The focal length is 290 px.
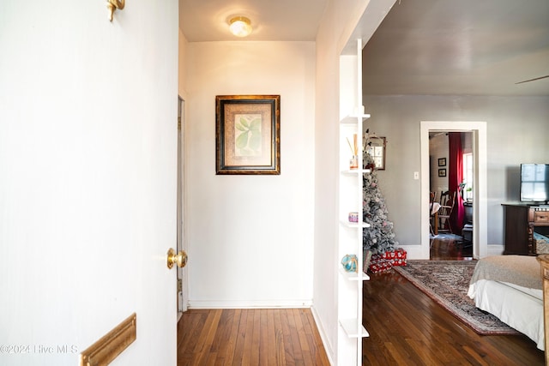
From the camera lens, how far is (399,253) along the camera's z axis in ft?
14.1

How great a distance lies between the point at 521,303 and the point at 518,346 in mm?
323

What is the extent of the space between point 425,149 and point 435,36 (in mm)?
2277

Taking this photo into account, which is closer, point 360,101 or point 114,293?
point 114,293

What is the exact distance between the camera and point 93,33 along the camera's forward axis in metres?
0.54

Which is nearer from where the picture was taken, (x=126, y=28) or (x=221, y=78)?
(x=126, y=28)

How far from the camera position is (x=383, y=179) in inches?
185

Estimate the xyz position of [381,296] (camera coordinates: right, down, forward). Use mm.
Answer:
(1175, 1245, 3135)

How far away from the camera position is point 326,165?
2.25 m

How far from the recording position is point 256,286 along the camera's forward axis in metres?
2.87

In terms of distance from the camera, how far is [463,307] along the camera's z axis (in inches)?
111

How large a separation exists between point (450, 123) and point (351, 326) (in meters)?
4.25

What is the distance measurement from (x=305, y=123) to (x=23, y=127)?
2.60 m

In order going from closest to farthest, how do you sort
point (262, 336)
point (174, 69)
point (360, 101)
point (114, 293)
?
1. point (114, 293)
2. point (174, 69)
3. point (360, 101)
4. point (262, 336)

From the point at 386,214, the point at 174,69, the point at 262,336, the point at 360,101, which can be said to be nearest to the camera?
the point at 174,69

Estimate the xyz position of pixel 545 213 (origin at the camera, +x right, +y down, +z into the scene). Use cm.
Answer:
(401, 44, 421)

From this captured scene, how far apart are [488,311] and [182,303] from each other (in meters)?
2.86

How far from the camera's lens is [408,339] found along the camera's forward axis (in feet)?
7.42

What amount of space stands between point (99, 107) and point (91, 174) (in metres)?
0.13

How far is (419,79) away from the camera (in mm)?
3943

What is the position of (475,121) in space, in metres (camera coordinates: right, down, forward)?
(3.32, -1.02, 4.70)

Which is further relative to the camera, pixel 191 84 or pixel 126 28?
pixel 191 84

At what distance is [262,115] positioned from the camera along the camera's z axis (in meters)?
2.87
